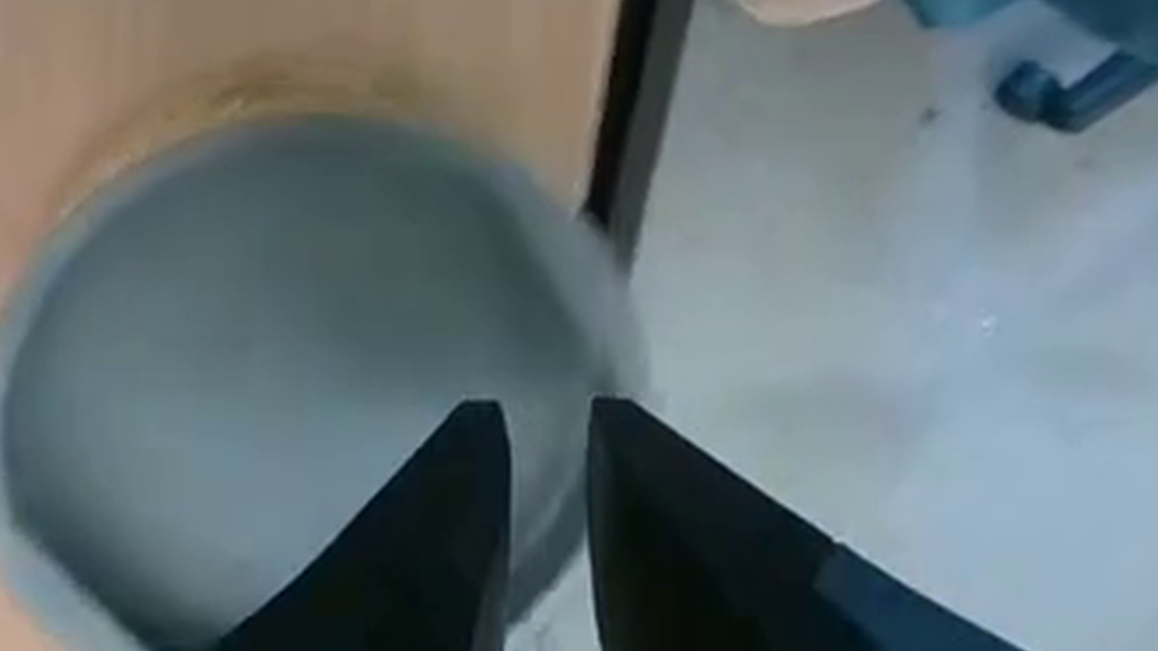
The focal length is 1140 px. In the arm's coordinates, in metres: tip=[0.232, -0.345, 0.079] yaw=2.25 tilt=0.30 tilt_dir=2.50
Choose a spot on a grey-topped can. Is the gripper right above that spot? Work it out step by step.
Grey-topped can: at (299, 358)
Where the gripper would land: (445, 344)
Gap right in the image: about -0.018 m
Gap up in the image: about -0.001 m
Image right, in the arm's axes = (cos(yaw), sin(yaw)) = (cos(2.25), sin(2.25)) = (-0.628, 0.778)
Image up, in the arm's axes = (-sin(yaw), cos(yaw)) = (-0.778, -0.628)
Move = gap right * image right + gap up * image up = -0.018 * (-0.628, 0.778) + (-0.001) * (-0.778, -0.628) = (0.012, -0.013) m
Goal = tip + move = (0.232, -0.345) + (0.012, -0.013) = (0.244, -0.358) m
Length of the move = sqrt(0.012^2 + (-0.013)^2) = 0.018 m
Lined up (within 0.02 m)? 0.018 < 0.02, so yes
